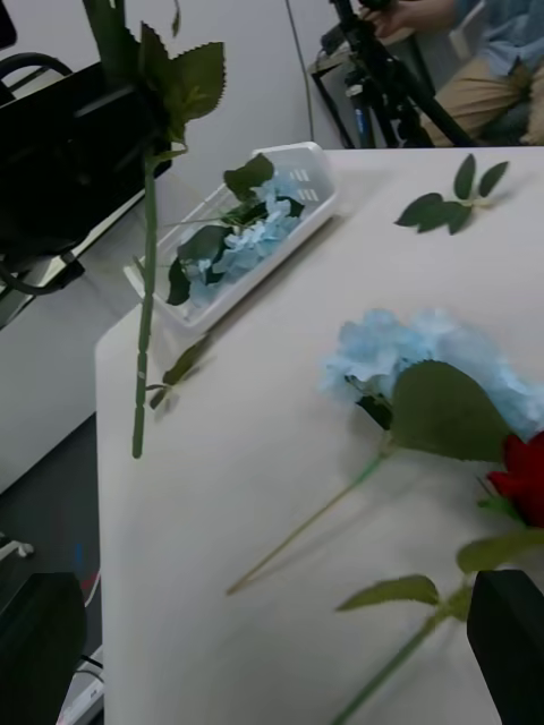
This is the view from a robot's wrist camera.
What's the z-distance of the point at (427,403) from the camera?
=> 29.7 centimetres
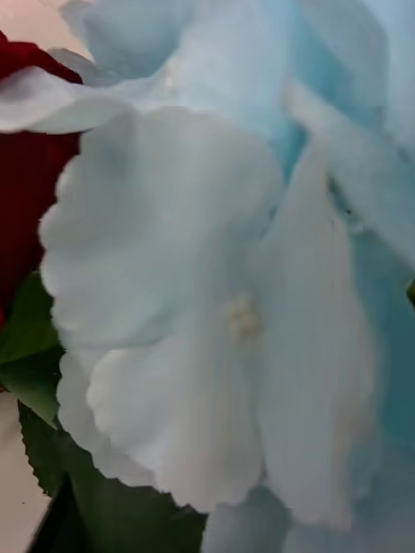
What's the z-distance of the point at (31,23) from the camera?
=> 12.0 centimetres
